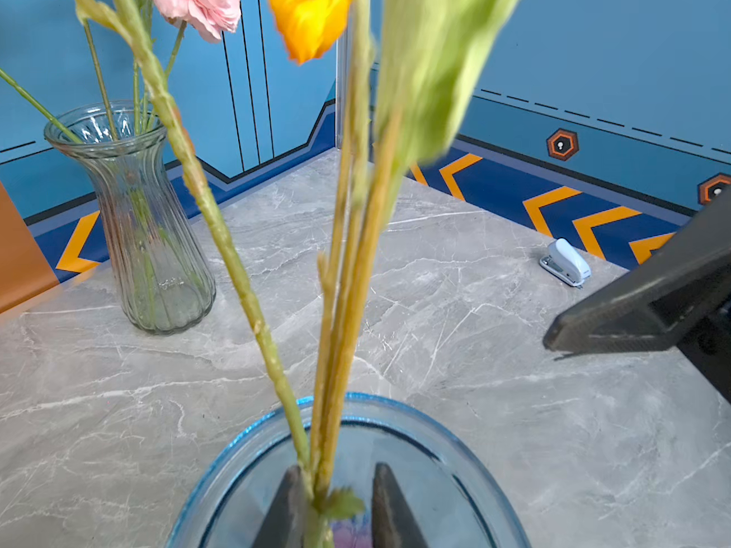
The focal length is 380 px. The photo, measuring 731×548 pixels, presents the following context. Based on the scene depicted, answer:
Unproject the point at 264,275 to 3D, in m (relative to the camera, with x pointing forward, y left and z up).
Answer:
(0.504, 0.139, -0.002)

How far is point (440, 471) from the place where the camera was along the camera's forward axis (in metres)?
0.130

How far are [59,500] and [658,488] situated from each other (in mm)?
510

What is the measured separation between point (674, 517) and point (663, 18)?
0.507 m

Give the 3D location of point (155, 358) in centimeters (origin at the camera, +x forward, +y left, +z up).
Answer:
(39.9, 23.2, -8.7)

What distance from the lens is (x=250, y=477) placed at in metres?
0.120

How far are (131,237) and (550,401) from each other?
44.7cm

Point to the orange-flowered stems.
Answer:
[354,291]

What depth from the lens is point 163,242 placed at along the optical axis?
369mm

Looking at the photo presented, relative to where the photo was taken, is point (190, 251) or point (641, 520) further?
point (190, 251)

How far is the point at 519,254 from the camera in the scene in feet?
1.898

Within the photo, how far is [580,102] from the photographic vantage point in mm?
565

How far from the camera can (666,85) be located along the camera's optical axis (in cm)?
50.1

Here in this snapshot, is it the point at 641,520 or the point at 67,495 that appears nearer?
the point at 67,495

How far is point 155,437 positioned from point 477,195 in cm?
63.6

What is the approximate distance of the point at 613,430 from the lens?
15.06 inches

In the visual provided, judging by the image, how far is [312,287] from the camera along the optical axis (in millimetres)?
493

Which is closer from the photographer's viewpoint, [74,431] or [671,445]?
[74,431]
